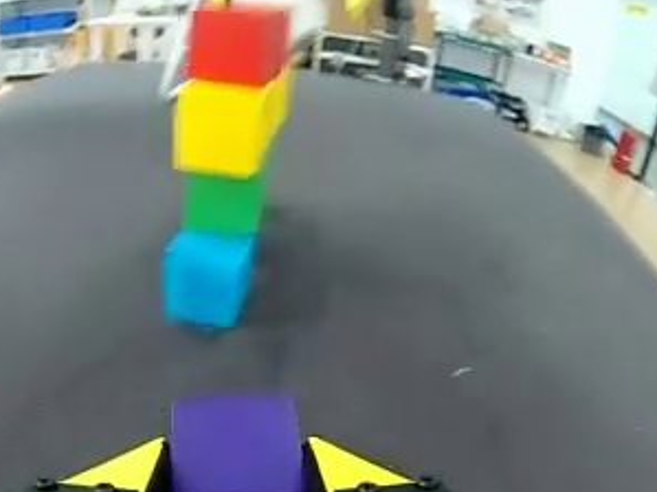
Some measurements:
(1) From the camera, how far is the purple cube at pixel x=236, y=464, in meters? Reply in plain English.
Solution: The purple cube at pixel x=236, y=464 is at a depth of 0.089 m.
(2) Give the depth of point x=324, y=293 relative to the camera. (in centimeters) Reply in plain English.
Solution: Point x=324, y=293 lies at roughly 21.8 cm from the camera.
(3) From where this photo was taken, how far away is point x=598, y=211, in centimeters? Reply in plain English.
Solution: Point x=598, y=211 appears at a camera distance of 39.4 cm.
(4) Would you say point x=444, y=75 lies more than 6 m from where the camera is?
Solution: No.
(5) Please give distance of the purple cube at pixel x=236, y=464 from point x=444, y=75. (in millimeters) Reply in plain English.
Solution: The vector from the purple cube at pixel x=236, y=464 to point x=444, y=75 has a length of 4461 mm.
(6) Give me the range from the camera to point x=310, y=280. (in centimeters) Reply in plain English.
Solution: The z-distance from the camera to point x=310, y=280 is 22.6 cm.
